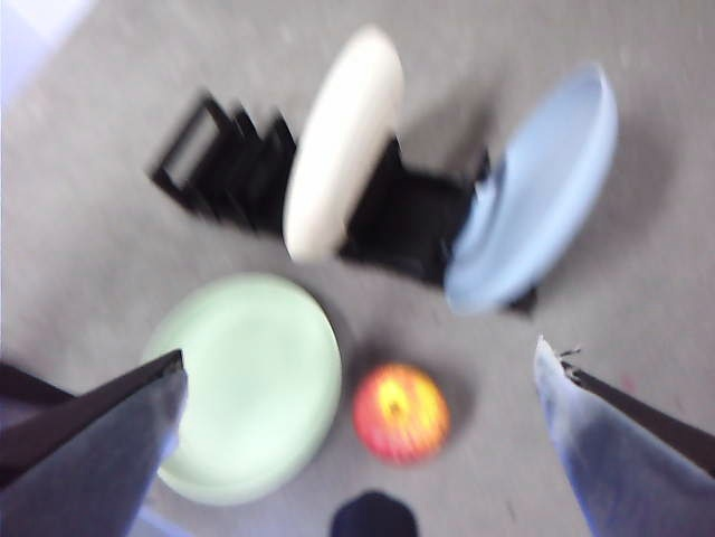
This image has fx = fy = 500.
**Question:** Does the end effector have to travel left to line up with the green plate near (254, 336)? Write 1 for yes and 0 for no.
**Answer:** 1

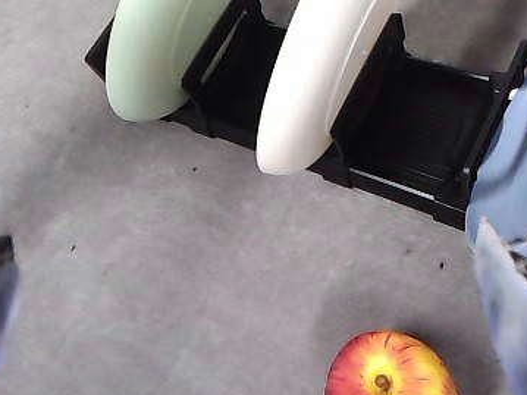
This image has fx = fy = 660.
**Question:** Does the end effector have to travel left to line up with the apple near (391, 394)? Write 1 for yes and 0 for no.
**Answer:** 0

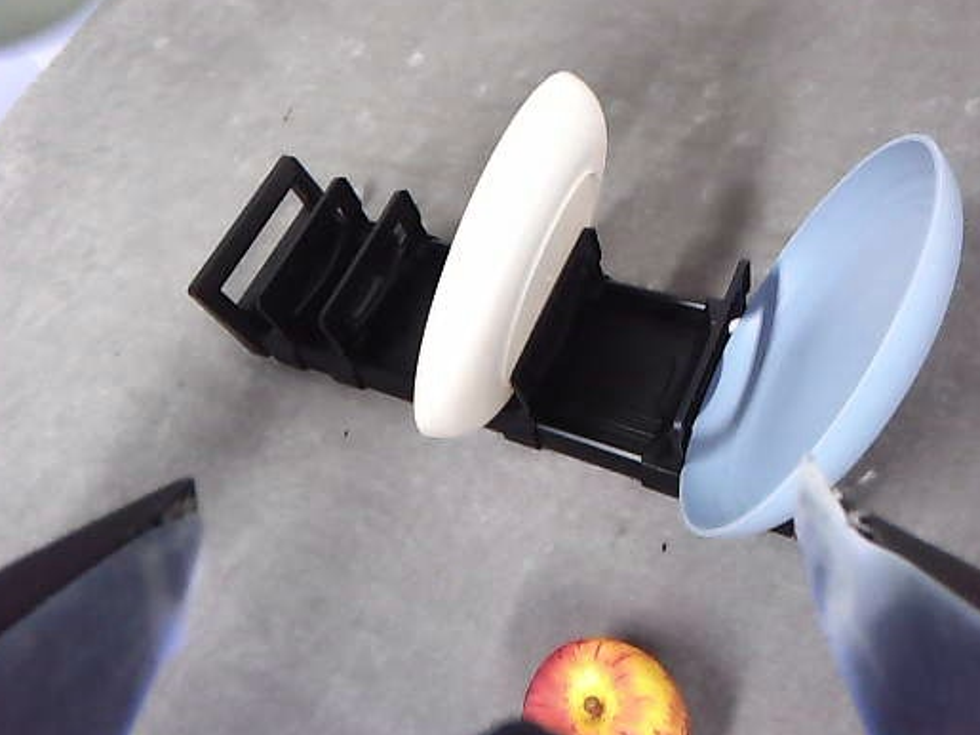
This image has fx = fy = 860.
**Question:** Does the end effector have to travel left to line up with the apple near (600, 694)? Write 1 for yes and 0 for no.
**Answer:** 0

